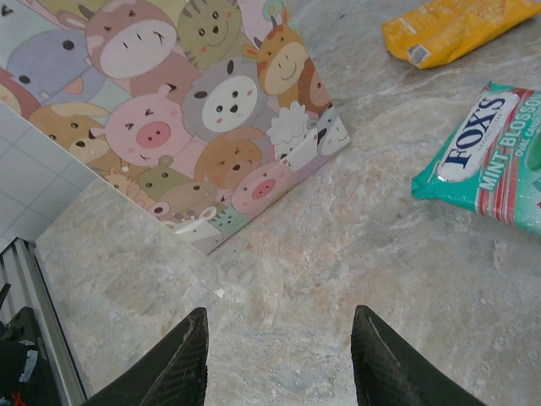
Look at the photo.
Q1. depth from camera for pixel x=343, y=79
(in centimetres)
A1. Around 43.8cm.

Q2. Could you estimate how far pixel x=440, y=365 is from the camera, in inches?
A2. Looks like 8.6in.

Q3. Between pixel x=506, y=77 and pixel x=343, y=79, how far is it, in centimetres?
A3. 18.4cm

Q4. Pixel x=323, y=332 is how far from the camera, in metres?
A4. The camera is 0.267m from pixel x=323, y=332.

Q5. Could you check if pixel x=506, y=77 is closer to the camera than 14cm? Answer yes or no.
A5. no

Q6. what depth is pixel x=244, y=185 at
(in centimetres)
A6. It's about 32.4cm away.

